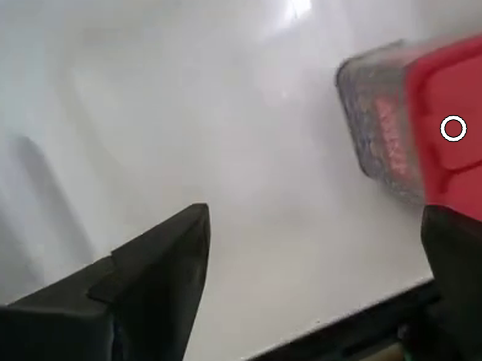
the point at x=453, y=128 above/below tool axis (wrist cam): up: 18 millimetres
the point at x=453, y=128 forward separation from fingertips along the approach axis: 30 millimetres
